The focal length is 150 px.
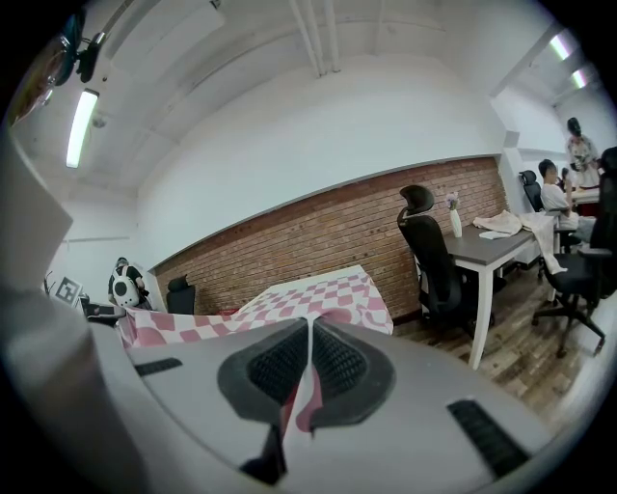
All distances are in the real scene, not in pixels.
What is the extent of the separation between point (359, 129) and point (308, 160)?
0.551m

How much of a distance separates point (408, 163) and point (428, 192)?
1.868ft

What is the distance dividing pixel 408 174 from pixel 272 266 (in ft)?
5.335

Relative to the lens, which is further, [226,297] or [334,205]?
[226,297]

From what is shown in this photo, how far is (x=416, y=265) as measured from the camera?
118.1 centimetres

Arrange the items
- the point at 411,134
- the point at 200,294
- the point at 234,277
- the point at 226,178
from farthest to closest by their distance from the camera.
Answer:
the point at 200,294, the point at 234,277, the point at 226,178, the point at 411,134

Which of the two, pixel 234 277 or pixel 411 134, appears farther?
pixel 234 277

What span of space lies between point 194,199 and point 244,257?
99.0cm

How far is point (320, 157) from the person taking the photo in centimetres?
115.9

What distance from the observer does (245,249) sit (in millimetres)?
1509

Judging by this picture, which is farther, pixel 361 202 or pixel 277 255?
pixel 277 255

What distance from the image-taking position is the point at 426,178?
3.653ft

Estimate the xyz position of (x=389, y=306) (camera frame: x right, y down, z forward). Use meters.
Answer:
(0.772, 0.579, 1.267)

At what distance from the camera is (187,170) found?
4.798 ft

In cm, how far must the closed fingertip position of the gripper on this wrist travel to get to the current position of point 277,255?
137.6

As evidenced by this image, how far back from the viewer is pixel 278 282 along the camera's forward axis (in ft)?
4.789

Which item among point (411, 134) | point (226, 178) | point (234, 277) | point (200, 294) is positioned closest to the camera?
point (411, 134)

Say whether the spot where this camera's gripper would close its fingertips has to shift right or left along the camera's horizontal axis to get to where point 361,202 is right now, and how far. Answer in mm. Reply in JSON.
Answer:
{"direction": "right", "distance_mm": 462}

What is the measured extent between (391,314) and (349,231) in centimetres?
93.2

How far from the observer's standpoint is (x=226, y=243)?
1.557 m

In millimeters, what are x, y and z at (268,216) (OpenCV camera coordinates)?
(-433, -312, 1431)

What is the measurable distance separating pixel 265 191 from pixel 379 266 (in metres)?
1.264

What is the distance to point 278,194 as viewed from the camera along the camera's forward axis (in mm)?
1255

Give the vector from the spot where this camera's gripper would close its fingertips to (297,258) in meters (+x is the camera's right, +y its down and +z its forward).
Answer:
(-0.126, 0.053, 1.296)

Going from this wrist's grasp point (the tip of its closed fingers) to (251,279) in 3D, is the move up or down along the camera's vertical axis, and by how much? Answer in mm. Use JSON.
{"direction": "down", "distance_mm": 302}

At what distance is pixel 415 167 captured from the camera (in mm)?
1125

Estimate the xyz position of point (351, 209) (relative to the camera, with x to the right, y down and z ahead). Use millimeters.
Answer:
(367, -341, 1277)
